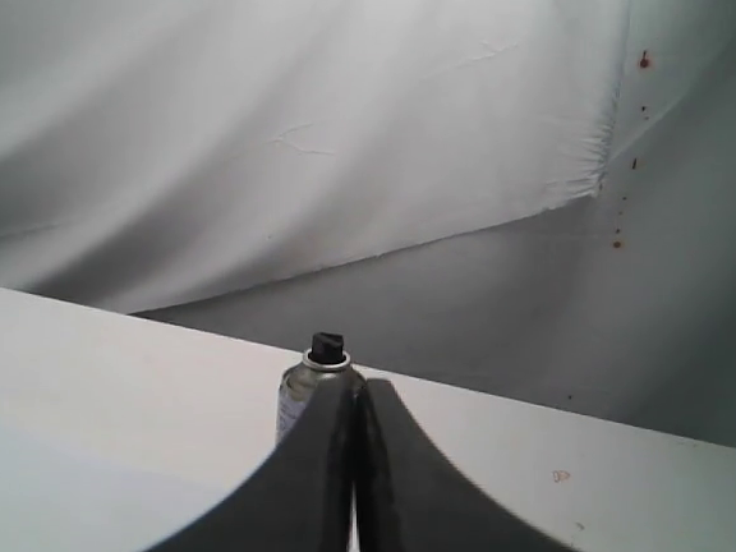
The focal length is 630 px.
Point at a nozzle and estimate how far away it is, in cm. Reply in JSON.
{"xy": [326, 345], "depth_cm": 41.2}
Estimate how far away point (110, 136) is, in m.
1.06
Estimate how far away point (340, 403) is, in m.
0.12
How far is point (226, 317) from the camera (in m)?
1.11
